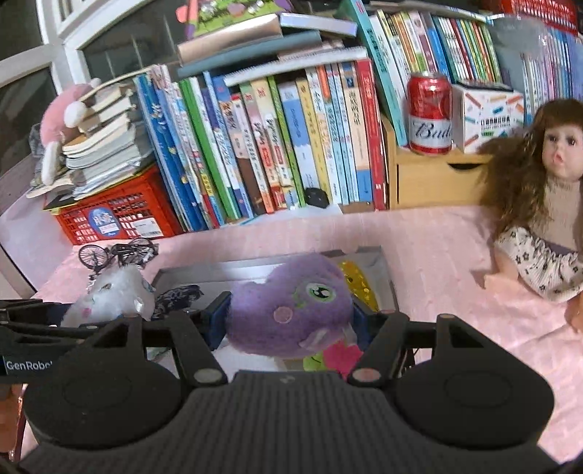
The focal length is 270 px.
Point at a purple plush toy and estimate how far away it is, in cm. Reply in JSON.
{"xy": [292, 306], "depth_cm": 11.4}
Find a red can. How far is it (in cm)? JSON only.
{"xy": [430, 113], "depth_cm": 29.8}
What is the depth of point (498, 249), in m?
0.258
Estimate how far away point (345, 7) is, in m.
0.282
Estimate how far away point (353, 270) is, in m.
0.274
